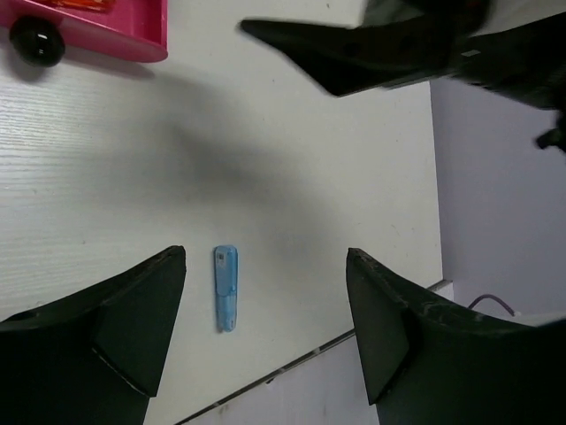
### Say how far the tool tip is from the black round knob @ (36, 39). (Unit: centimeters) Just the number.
20.7

